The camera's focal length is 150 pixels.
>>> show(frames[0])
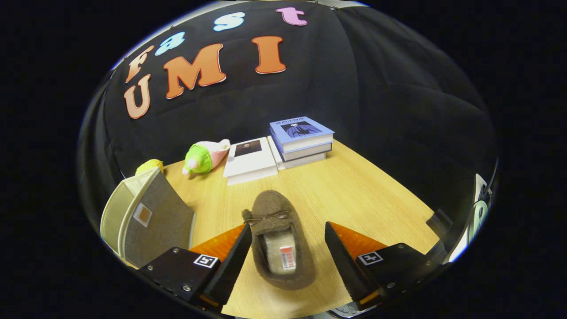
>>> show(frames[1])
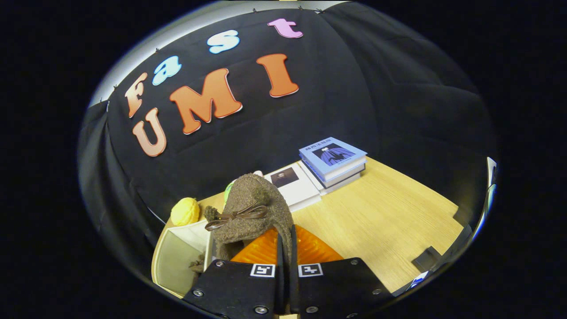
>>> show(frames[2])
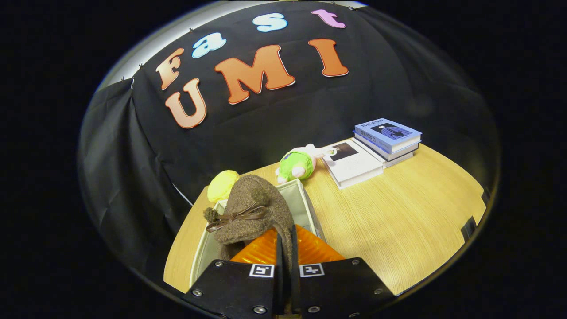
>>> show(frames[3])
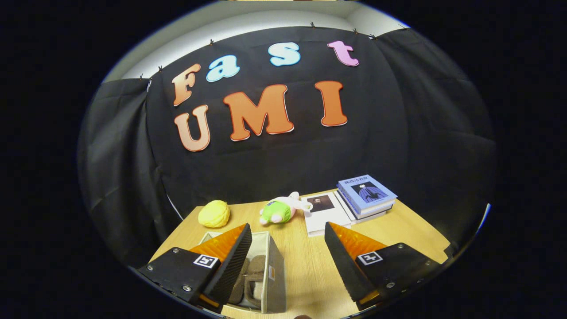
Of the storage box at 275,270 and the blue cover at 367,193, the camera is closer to the storage box.
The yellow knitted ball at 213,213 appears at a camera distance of 55.4 cm.
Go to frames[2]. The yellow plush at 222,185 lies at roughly 52.5 cm from the camera.
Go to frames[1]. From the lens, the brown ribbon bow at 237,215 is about 13.0 cm away.
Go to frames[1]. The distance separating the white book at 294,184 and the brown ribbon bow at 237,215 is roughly 39.6 cm.
